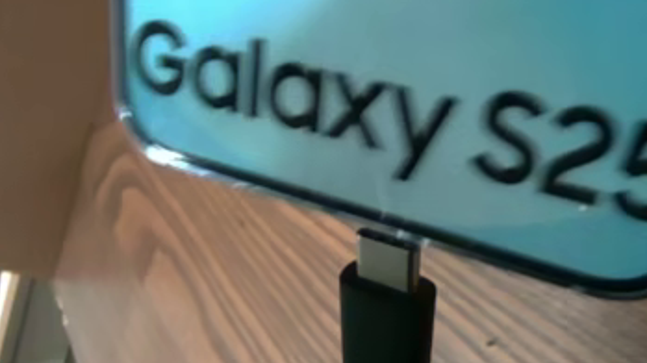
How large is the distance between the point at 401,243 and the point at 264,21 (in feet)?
0.100

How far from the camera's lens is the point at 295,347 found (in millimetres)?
282

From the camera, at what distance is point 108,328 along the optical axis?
0.529 metres

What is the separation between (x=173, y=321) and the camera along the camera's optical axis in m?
0.413

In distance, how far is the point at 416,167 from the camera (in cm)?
6.0

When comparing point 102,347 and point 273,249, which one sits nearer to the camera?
point 273,249

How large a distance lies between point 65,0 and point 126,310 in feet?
1.195

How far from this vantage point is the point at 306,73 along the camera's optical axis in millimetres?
64

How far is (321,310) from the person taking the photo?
269 millimetres

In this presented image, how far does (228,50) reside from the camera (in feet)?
0.224

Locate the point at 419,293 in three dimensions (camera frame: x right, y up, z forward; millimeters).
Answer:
(13, -15, 78)

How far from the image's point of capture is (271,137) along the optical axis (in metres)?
0.068

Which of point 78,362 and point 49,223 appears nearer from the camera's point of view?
point 78,362

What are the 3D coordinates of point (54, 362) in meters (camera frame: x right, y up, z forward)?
(-0.854, -0.582, 1.981)

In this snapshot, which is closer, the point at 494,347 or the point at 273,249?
the point at 494,347

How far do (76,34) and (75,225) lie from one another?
21.1cm

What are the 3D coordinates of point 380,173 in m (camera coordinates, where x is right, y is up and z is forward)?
(0.006, 0.001, 0.062)

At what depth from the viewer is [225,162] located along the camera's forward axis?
0.237ft

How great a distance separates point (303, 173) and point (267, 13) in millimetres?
17

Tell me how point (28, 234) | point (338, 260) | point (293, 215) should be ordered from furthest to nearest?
point (28, 234) → point (293, 215) → point (338, 260)

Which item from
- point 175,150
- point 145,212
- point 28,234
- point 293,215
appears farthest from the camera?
point 28,234
